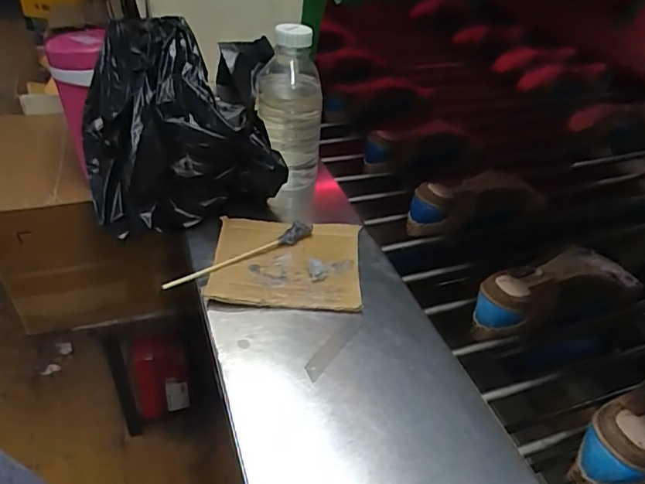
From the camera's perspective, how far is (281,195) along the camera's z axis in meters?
0.758

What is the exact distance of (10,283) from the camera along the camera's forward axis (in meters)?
0.893

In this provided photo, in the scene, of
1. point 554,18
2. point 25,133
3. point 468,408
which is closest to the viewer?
point 468,408

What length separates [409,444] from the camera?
0.447m

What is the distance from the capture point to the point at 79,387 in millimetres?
1368

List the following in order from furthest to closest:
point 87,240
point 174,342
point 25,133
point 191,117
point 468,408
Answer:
point 174,342 → point 25,133 → point 87,240 → point 191,117 → point 468,408

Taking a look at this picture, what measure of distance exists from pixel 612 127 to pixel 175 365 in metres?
1.091

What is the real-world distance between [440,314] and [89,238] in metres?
0.605

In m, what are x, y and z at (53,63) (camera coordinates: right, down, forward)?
(-0.381, -0.254, 0.717)

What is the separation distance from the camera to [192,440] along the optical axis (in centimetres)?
129.7

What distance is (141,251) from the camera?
0.920 meters

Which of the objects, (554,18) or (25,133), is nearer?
(25,133)

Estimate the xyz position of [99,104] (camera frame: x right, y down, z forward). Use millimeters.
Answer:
(-271, -167, 615)

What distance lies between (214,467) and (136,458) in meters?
0.201

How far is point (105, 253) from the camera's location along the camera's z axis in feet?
2.951

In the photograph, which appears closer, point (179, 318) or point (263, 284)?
point (263, 284)

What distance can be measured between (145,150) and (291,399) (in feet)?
1.074

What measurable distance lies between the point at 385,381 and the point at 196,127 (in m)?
0.350

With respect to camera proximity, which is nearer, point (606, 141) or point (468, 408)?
point (468, 408)

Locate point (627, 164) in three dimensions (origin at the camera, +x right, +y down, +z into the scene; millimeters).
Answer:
(594, -151, 984)

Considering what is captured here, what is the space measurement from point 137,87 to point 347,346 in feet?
1.242

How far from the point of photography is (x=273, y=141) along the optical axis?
2.420ft

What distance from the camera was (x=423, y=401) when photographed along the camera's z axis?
1.584ft
